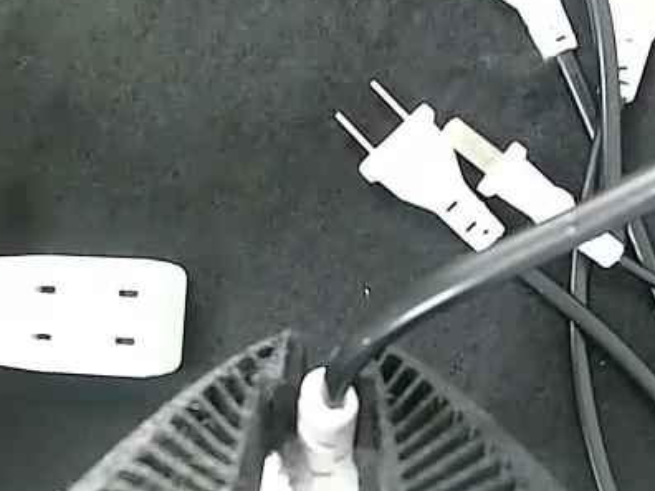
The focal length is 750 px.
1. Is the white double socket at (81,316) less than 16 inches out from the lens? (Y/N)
Y
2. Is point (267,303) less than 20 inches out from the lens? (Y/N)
Y
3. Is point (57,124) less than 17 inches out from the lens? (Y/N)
Y
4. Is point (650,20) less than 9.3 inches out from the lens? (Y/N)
Y
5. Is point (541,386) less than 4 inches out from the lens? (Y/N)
N
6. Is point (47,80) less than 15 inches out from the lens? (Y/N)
Y
